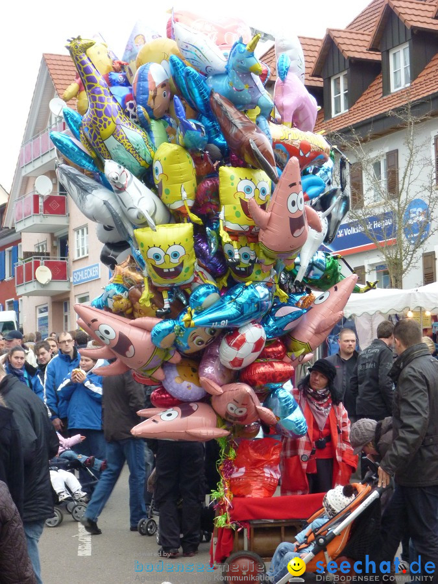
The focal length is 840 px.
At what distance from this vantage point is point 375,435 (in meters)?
6.09

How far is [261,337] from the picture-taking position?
6.45 metres

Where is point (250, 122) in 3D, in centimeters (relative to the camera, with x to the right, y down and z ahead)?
(23, -128, 635)

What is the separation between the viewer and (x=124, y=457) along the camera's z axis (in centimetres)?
888

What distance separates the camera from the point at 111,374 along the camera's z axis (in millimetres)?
7121

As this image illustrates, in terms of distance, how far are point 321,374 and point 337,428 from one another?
517mm

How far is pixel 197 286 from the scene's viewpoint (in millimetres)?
6539

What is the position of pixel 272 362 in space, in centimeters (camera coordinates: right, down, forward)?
(42, 56, 665)

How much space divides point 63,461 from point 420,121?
1369cm

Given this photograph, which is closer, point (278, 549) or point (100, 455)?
point (278, 549)

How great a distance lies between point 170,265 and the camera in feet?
20.8

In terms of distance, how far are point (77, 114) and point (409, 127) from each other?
13.1 m

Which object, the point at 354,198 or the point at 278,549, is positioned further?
the point at 354,198

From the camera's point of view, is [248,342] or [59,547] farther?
[59,547]

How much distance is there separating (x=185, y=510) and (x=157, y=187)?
115 inches

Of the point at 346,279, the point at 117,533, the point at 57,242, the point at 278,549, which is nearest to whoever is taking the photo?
the point at 278,549

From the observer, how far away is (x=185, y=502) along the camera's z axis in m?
7.54

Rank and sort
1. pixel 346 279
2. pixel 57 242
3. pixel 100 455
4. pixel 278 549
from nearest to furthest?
pixel 278 549
pixel 346 279
pixel 100 455
pixel 57 242

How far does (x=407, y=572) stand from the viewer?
694 cm

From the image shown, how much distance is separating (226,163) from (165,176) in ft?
1.94

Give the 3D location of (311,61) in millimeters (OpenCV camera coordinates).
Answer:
(2962, -7344, 26891)

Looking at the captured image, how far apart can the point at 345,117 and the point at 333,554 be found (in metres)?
19.4

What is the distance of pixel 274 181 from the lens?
649 centimetres
